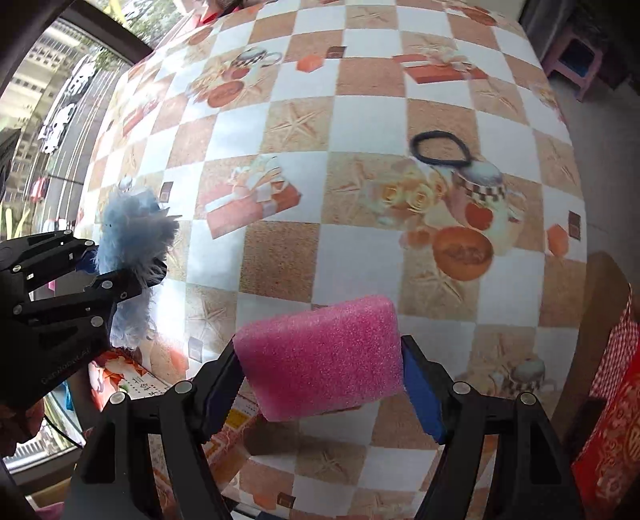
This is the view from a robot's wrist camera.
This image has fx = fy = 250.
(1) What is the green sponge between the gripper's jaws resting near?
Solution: The sponge is pink, not green; it's near the checkered tablecloth.
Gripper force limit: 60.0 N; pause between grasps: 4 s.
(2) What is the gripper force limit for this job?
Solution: 60.0 N
(3) what's the real distance the pink foam sponge at pixel <324, 360> to the blue plush at pixel <132, 236>
Answer in cm.
Solution: 10.8
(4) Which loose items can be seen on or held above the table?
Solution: A sponge, a black hair tie and a fluffy blue item.
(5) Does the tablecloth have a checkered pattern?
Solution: Yes, it has a checkered pattern with printed pictures.
